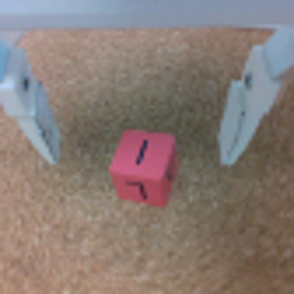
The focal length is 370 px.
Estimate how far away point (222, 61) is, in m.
0.327
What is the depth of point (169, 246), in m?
0.231
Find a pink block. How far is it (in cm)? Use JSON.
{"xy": [141, 166], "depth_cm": 22.6}
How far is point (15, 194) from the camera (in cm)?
26.8
